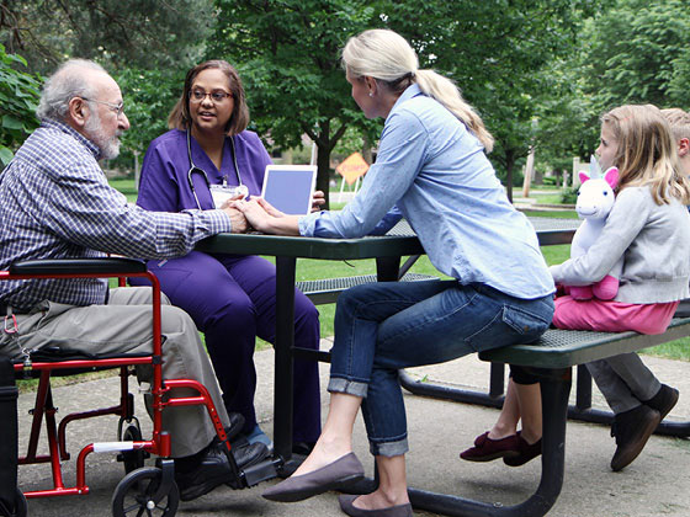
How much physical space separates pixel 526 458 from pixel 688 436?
3.25 feet

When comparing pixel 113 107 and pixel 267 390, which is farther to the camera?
pixel 267 390

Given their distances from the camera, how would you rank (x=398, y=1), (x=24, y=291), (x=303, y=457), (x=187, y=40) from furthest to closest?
(x=398, y=1)
(x=187, y=40)
(x=303, y=457)
(x=24, y=291)

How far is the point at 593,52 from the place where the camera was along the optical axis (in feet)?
114

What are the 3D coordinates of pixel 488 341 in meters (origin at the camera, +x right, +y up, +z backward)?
(0.45, -0.26, -2.85)

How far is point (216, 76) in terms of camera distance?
389 centimetres

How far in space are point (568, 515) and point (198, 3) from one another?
11.4 m

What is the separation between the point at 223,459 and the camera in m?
3.12

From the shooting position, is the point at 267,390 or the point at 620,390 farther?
the point at 267,390

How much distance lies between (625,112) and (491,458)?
1.39 meters

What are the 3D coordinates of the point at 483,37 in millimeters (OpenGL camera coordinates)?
(3082, 4920, -20332)

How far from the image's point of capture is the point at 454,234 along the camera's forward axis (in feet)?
9.37

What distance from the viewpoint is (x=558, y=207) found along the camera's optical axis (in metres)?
34.5

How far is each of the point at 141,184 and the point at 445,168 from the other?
1.44m

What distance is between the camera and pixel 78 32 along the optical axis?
1188cm

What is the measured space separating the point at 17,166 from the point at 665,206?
2.21m

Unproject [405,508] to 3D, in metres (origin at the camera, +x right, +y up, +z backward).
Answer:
(0.19, -0.79, -2.87)

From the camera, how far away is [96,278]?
2945 millimetres

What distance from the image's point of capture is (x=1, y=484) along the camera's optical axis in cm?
257

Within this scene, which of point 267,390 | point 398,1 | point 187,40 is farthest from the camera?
point 398,1

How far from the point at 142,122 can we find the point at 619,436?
1639 centimetres

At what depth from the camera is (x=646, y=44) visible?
32473 mm
